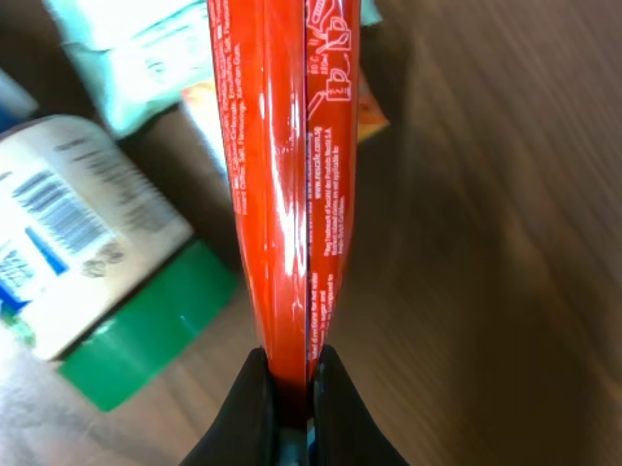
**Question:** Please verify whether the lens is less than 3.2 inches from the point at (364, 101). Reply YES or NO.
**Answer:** NO

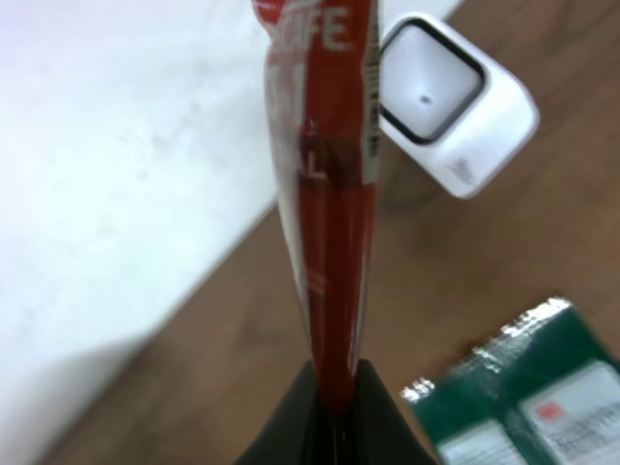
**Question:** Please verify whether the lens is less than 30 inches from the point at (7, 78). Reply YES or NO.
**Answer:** YES

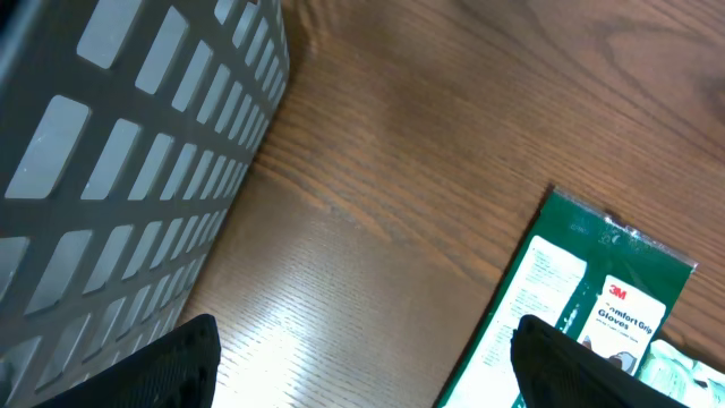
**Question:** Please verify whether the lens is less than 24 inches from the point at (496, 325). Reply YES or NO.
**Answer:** YES

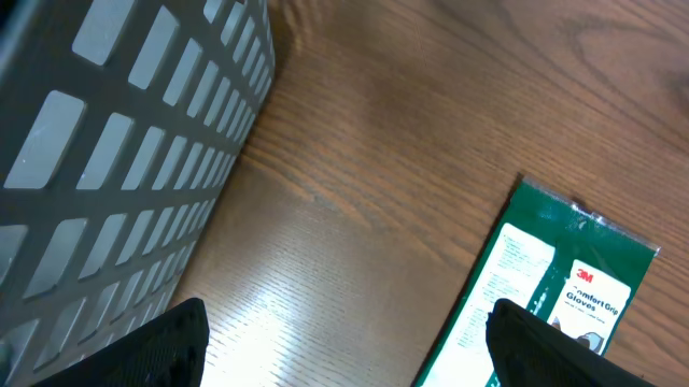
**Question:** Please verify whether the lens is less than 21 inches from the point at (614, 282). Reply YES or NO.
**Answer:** YES

